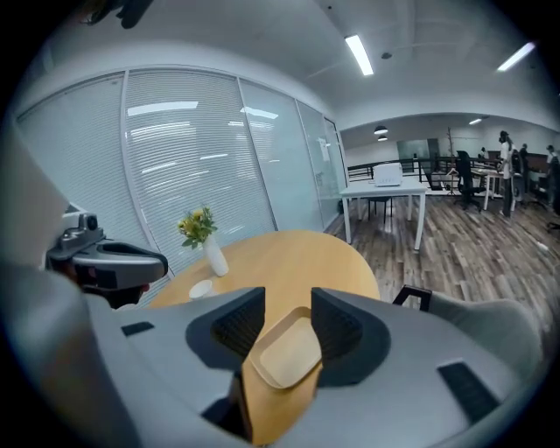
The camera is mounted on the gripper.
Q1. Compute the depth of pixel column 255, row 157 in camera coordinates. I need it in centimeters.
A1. 123.8 centimeters, roughly.

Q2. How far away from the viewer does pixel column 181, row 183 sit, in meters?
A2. The depth is 0.775 meters.

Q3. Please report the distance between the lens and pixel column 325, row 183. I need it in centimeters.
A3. About 251.3 centimeters from the camera.

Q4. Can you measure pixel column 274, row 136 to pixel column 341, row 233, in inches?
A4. approx 72.8 inches

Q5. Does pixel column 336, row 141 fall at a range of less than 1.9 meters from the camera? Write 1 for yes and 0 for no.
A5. 0

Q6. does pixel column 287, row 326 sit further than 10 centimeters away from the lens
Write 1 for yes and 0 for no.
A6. 1

